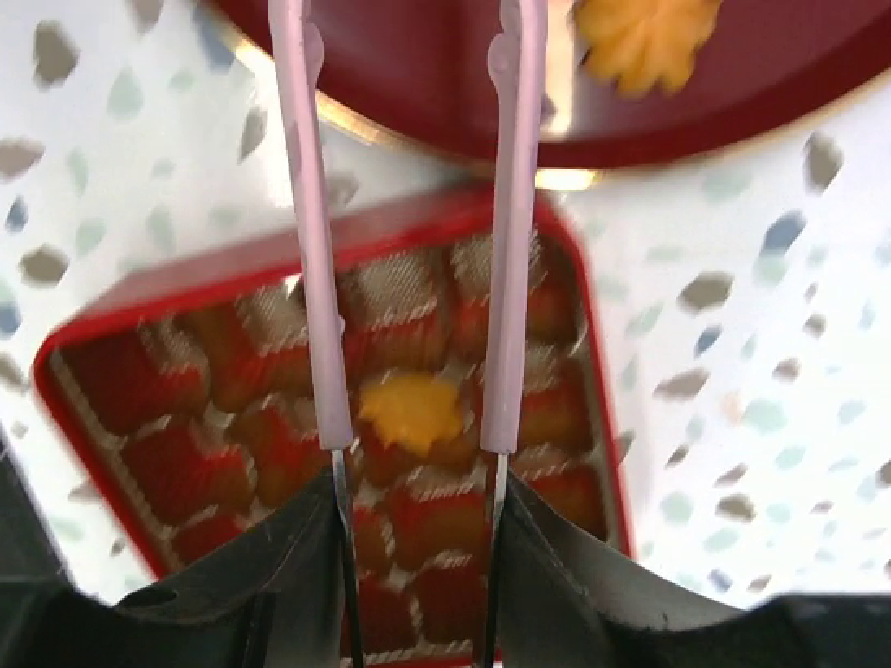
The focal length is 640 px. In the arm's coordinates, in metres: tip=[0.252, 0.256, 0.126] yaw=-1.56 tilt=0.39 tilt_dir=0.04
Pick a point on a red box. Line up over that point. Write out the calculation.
Red box: at (186, 361)
Going straight down, the gripper lands at: (424, 318)
Offset right in the picture ≈ -0.092 m
Offset up in the picture ≈ -0.017 m
Picture right, in the arm's axes = (cos(yaw), sin(yaw)) = (cos(-1.56), sin(-1.56)) = (0.011, -1.000)
Picture up, in the arm's axes = (-sin(yaw), cos(yaw)) = (1.000, 0.011)
Move = offset right * picture right + offset up * picture up = -0.092 * (0.011, -1.000) + (-0.017) * (1.000, 0.011) = (-0.018, 0.092) m
Goal = tip + move = (0.252, 0.256) + (-0.018, 0.092) = (0.234, 0.348) m
Distance to move = sqrt((-0.018)^2 + 0.092^2) = 0.094 m
Lined up before the move (within 0.02 m)? 0.094 >= 0.02, so no
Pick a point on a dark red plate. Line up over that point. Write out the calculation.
Dark red plate: at (405, 60)
Going straight down, the gripper lands at: (424, 318)
Offset right in the picture ≈ -0.006 m
Offset up in the picture ≈ 0.086 m
Picture right, in the arm's axes = (cos(yaw), sin(yaw)) = (cos(-1.56), sin(-1.56)) = (0.011, -1.000)
Picture up, in the arm's axes = (-sin(yaw), cos(yaw)) = (1.000, 0.011)
Move = offset right * picture right + offset up * picture up = -0.006 * (0.011, -1.000) + 0.086 * (1.000, 0.011) = (0.086, 0.007) m
Goal = tip + move = (0.252, 0.256) + (0.086, 0.007) = (0.338, 0.263) m
Distance to move = sqrt(0.086^2 + 0.007^2) = 0.086 m
Lined up before the move (within 0.02 m)? 0.086 >= 0.02, so no
